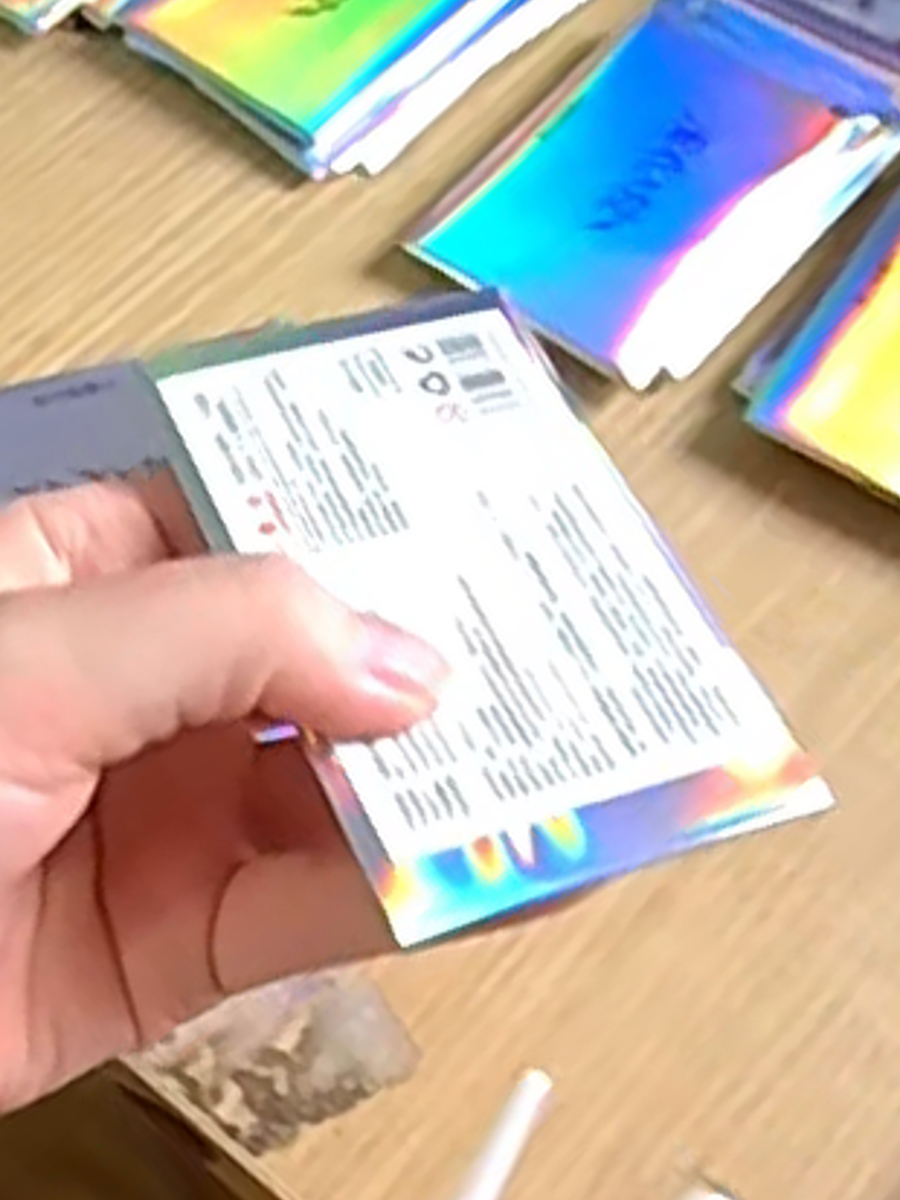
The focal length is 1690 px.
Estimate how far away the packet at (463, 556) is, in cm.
21.8
